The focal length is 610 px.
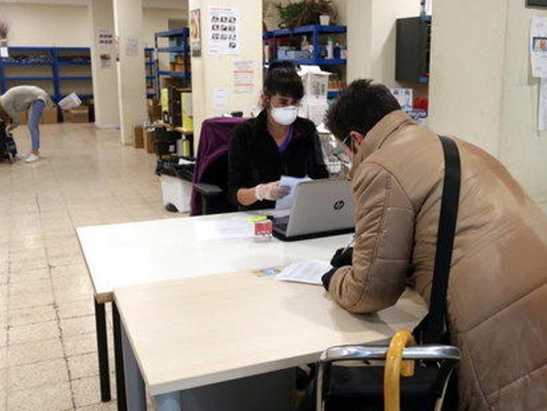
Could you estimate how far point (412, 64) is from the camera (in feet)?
20.9

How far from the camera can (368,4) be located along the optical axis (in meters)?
6.55

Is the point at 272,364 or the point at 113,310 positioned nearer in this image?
the point at 272,364

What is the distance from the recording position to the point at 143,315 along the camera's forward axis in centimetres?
166

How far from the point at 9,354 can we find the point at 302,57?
5083mm

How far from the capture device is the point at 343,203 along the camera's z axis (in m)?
2.39

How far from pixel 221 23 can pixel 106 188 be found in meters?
2.99

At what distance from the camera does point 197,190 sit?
334 cm

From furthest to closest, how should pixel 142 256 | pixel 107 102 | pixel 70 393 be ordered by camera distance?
pixel 107 102
pixel 70 393
pixel 142 256

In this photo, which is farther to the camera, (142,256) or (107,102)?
(107,102)

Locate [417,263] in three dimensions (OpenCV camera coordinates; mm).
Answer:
(352, 142, 1474)

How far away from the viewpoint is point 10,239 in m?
5.35

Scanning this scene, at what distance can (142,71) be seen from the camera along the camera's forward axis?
35.5ft

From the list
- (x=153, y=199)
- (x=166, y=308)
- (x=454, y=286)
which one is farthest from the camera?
(x=153, y=199)

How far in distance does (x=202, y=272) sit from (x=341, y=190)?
2.10ft

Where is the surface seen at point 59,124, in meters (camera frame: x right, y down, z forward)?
(-5.10, -1.91, 14.59)

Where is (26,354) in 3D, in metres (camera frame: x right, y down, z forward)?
(-1.30, 0.78, 3.24)

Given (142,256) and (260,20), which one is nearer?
(142,256)

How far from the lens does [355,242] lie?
1.55 metres

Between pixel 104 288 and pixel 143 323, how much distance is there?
13.5 inches

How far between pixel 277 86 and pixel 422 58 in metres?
3.82

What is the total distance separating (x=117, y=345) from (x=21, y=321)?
4.62 feet

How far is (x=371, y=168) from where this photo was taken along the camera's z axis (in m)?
1.48
